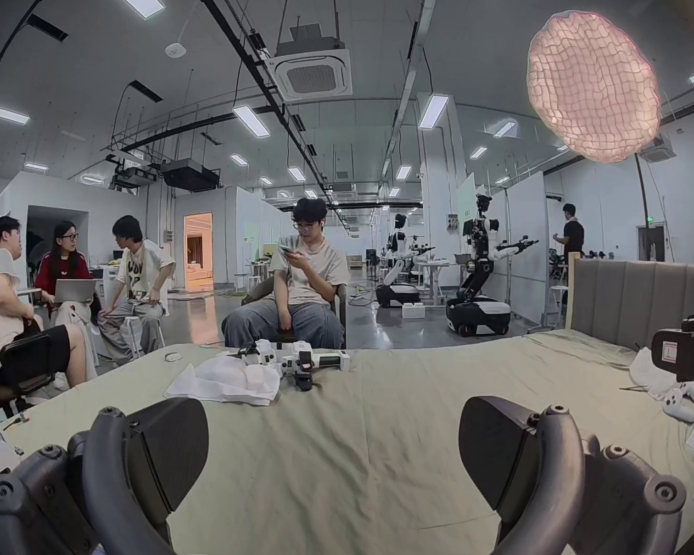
Let me know the depth of pixel (x=220, y=430).
Options: 0.9 feet | 1.5 feet
Answer: 1.5 feet
Of pixel (x=350, y=477) and pixel (x=142, y=178), which lies nearer to the camera?
Options: pixel (x=142, y=178) | pixel (x=350, y=477)
Answer: pixel (x=350, y=477)
Where along the depth axis is pixel (x=441, y=212), counting from the camera?
Options: 12.3 feet | 7.9 feet | 19.1 feet | 29.6 feet
Answer: 19.1 feet
Check whether the distance from the camera to pixel (x=377, y=225) is below 11 feet.
Options: No | Yes
Answer: No
Quick one: depth of pixel (x=527, y=101)?
Options: 26.6 feet | 45.2 feet | 9.3 feet | 15.7 feet
Answer: 15.7 feet
Pixel (x=398, y=79) is how far from the camera?
Options: 15.8 feet | 8.6 feet
Answer: 15.8 feet
In three-dimensional space, how far apart are pixel (x=350, y=477) and pixel (x=377, y=225)?
Options: 106.1 feet | 50.7 feet | 24.2 feet | 221.9 feet
Answer: 24.2 feet
